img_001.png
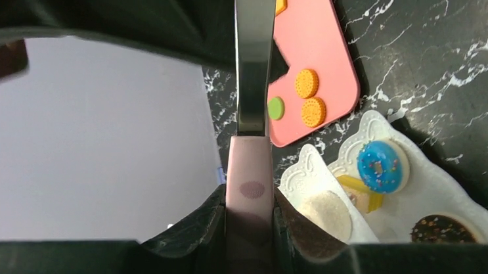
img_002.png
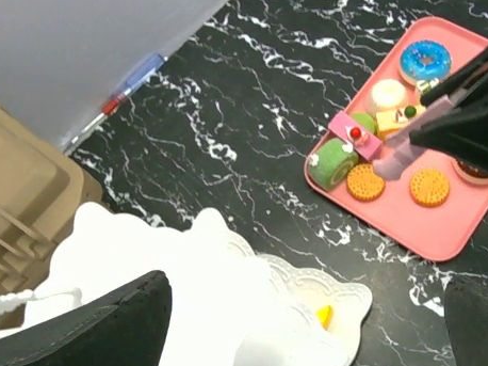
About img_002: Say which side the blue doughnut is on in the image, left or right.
Right.

